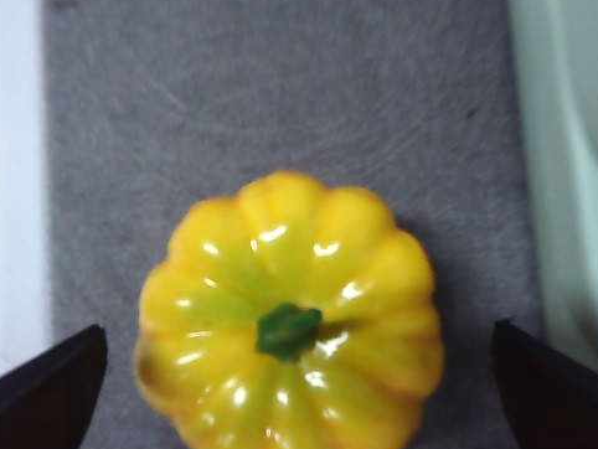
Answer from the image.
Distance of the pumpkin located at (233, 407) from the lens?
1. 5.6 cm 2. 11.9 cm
2.
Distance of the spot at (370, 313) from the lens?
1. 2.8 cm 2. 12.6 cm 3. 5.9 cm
2.
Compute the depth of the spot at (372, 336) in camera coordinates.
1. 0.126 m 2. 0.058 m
1.
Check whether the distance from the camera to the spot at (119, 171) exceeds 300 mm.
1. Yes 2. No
2.
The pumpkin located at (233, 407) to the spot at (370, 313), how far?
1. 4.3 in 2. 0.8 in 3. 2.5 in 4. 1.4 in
4.
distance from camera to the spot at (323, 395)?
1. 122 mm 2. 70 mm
1.
